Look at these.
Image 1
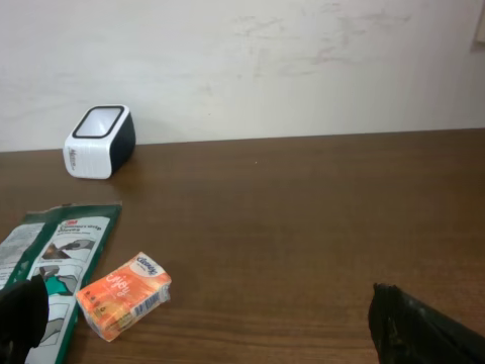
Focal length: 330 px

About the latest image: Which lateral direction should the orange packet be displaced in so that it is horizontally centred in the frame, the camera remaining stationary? Right
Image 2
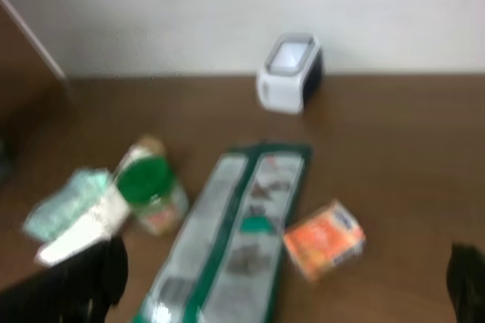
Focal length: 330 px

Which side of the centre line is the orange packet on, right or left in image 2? Right
